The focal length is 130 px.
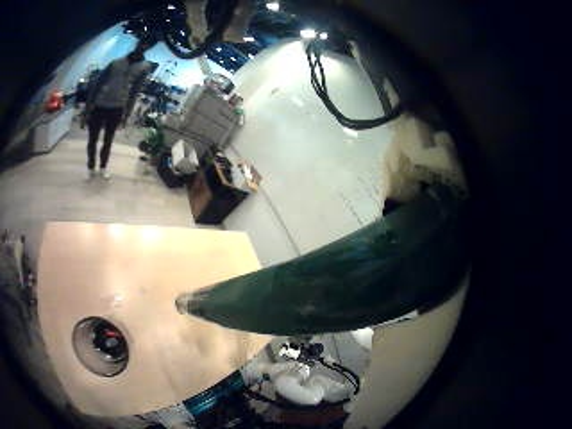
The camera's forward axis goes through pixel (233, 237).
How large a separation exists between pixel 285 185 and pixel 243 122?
130.6 cm

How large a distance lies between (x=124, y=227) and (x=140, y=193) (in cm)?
126.5

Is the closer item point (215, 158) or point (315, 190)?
point (315, 190)

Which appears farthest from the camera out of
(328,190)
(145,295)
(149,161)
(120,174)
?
(149,161)

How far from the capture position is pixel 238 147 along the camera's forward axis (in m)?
1.777

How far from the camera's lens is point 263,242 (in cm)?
148.2

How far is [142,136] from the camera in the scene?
1662 mm

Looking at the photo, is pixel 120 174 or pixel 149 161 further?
pixel 149 161

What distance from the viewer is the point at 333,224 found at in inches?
38.68

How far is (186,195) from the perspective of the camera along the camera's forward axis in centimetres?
194.8

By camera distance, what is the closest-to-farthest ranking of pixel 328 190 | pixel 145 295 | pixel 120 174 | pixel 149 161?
pixel 145 295
pixel 328 190
pixel 120 174
pixel 149 161

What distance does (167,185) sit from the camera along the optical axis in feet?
5.673

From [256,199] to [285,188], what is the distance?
37.3 centimetres

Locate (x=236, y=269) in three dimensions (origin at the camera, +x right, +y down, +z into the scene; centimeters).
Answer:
(2.3, 18.9, 79.1)

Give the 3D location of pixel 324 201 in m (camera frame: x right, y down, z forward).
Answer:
(0.821, -0.331, 1.034)

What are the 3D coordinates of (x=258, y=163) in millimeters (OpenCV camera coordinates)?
(319, -942, 1543)

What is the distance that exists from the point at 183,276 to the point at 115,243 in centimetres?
31.8

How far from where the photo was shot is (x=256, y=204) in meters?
1.562

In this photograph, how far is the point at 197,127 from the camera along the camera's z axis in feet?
5.037

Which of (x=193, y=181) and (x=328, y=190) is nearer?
(x=328, y=190)

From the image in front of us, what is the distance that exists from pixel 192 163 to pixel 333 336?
8.218 ft

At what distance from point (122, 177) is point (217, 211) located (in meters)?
1.361

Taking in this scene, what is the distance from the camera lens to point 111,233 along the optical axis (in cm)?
42.8
